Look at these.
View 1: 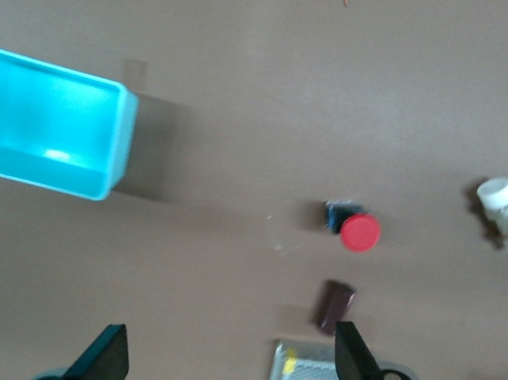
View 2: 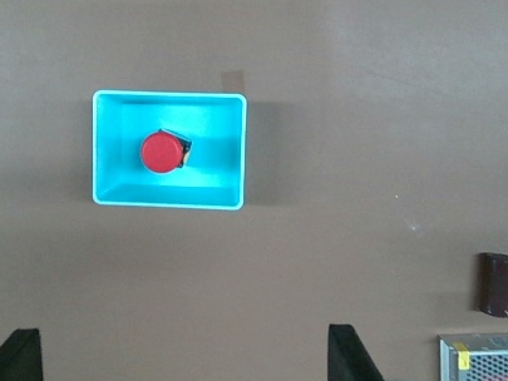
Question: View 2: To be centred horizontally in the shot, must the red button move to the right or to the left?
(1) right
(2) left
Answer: (1)

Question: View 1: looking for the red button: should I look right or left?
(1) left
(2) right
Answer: (2)

